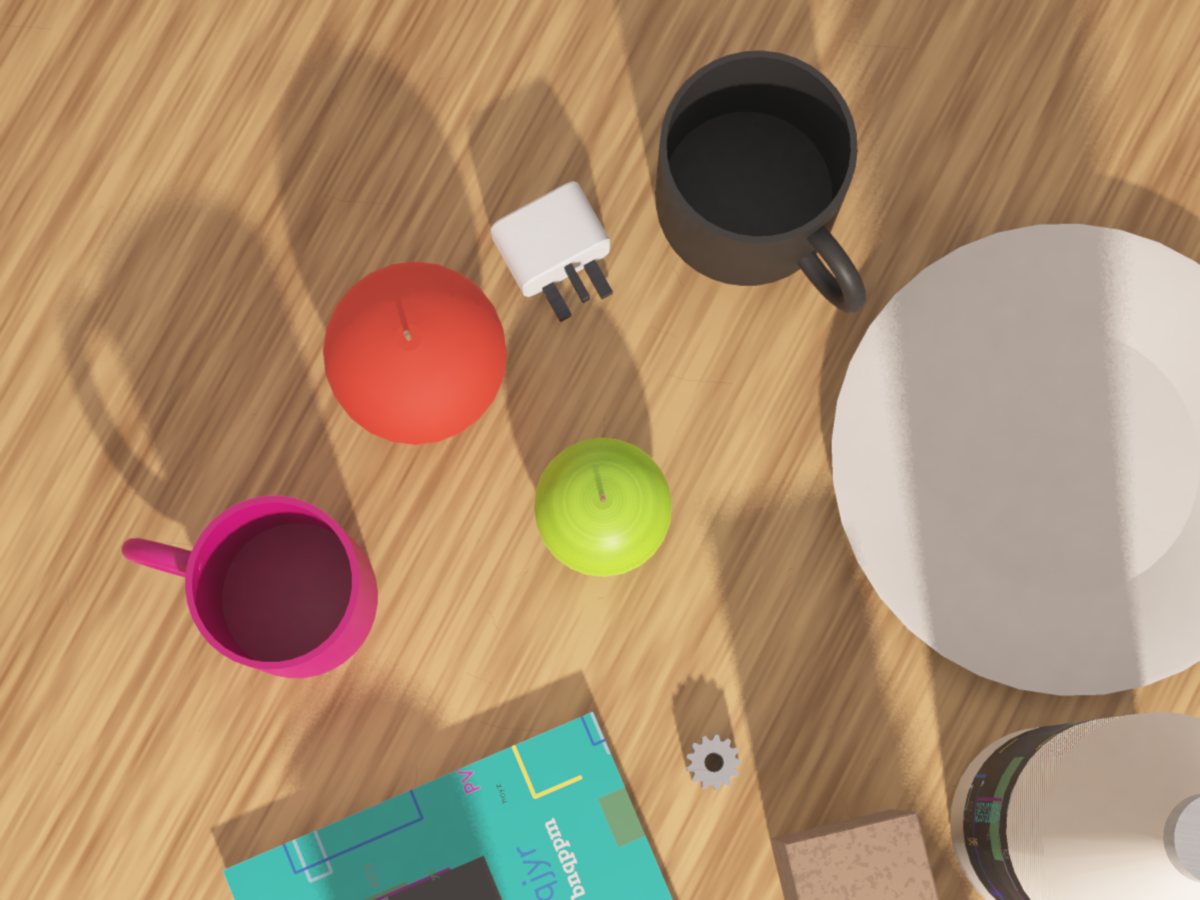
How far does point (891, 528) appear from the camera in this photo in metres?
1.102

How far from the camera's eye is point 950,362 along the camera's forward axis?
44.05 inches

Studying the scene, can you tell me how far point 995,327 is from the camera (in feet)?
3.679

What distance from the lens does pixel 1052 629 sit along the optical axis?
109.8 cm

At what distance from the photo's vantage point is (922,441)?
43.89 inches

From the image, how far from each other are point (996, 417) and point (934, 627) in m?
0.104

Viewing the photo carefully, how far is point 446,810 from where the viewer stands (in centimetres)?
108.4

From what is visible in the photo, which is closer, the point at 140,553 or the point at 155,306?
the point at 140,553

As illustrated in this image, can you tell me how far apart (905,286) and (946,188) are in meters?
0.058

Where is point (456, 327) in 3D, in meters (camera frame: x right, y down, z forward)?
(-0.063, -0.054, 1.055)

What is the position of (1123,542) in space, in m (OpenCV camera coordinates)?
(0.241, 0.043, 1.110)

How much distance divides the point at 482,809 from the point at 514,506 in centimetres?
14.0

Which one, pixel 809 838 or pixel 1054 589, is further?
pixel 1054 589

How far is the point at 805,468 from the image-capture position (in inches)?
44.05

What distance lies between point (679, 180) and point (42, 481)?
328 millimetres

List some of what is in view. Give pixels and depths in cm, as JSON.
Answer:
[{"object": "gear", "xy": [724, 756], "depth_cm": 108.2}, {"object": "charger", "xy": [554, 246], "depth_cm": 110.0}]

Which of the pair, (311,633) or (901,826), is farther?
(311,633)

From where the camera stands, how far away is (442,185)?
1.138 metres
